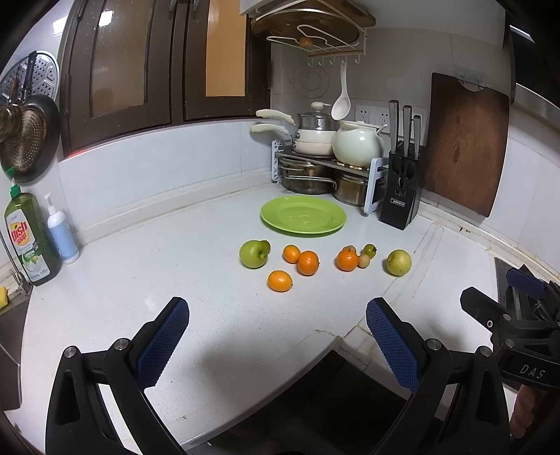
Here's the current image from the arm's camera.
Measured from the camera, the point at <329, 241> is 47.1cm away.
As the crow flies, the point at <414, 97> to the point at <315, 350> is 74.6cm.
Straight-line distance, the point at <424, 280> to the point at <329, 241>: 22.7cm.
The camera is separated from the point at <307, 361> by 23.2cm.
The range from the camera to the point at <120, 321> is 25.8cm.
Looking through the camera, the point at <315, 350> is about 24.5cm away.
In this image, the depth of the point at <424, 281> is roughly 34.6cm.
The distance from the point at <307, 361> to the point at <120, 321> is 28.8cm.
